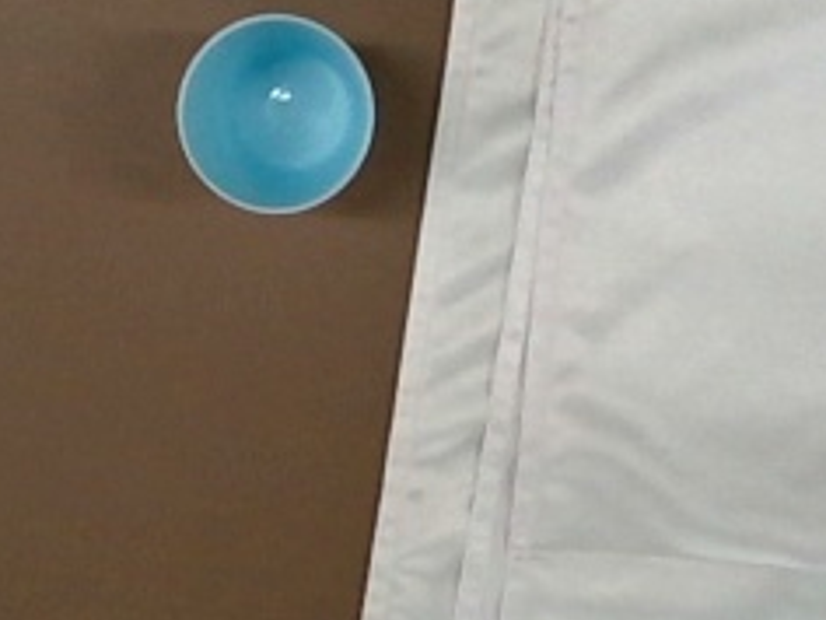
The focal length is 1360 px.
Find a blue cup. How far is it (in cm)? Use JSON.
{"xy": [271, 113], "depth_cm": 60.6}
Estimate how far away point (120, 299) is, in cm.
62.0
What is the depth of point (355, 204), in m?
0.61
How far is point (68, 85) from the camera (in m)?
0.61
